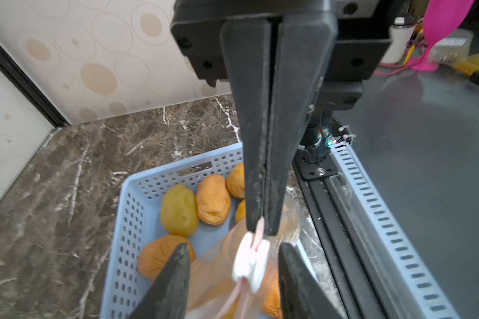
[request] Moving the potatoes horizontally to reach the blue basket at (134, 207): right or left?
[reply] Left
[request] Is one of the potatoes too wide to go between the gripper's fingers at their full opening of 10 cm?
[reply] Nope
